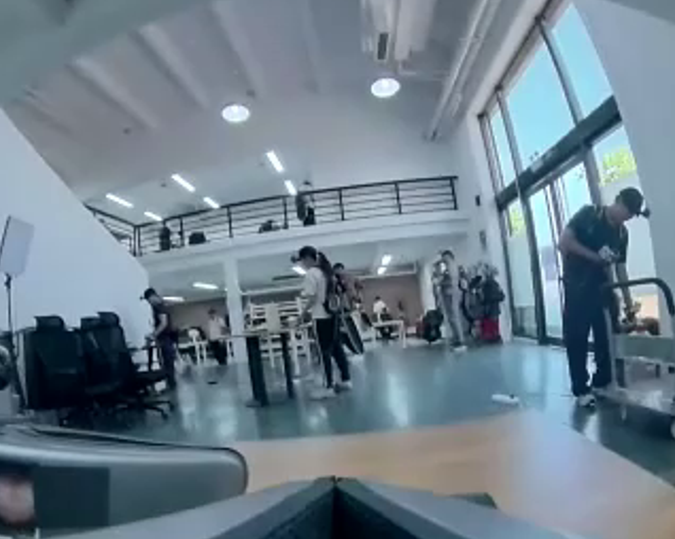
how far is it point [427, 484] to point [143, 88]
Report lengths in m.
7.513
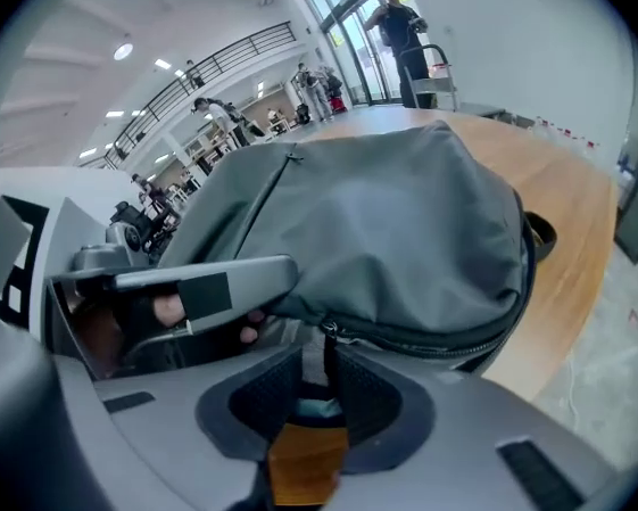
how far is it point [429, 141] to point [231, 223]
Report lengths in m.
0.283
